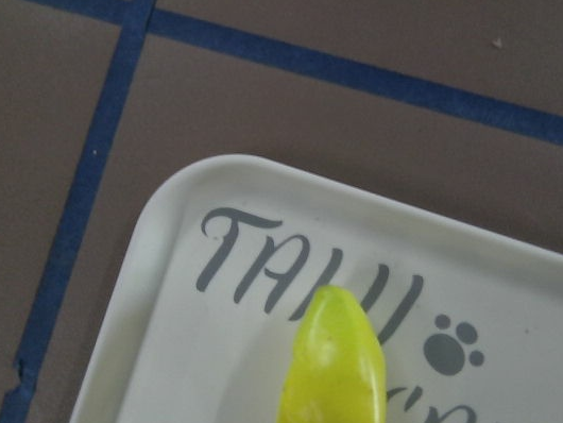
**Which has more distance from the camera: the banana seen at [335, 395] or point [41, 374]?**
Farther: point [41, 374]

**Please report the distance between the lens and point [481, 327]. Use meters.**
Point [481, 327] sits about 0.160 m away.

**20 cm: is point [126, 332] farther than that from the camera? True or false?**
False

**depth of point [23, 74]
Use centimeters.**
Roughly 18.7 cm from the viewpoint.

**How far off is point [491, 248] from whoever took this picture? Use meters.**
The camera is 0.159 m from point [491, 248].

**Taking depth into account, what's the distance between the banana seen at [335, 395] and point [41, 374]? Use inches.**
Estimated: 4.2 in.

